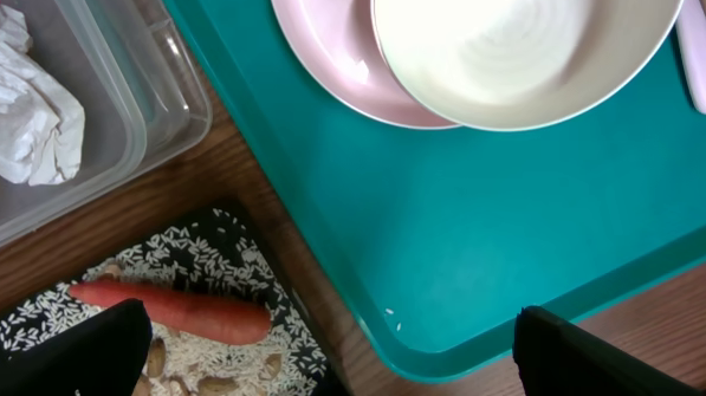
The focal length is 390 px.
To be aimed dead at the carrot near (222, 319), I should move in my camera view down.
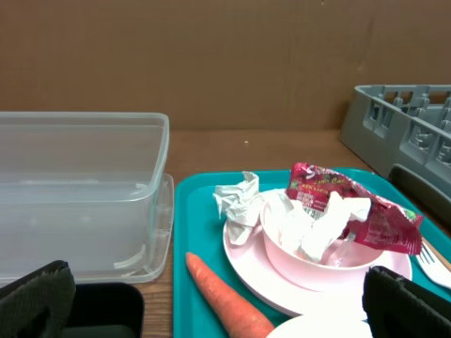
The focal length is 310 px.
To be aimed dead at the carrot near (247, 324), I should move in my camera view down.
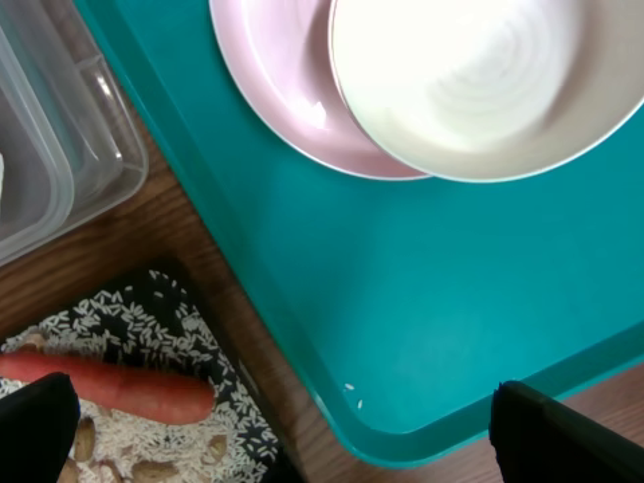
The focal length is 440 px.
To be aimed dead at the carrot near (169, 397), I should move in my camera view down.
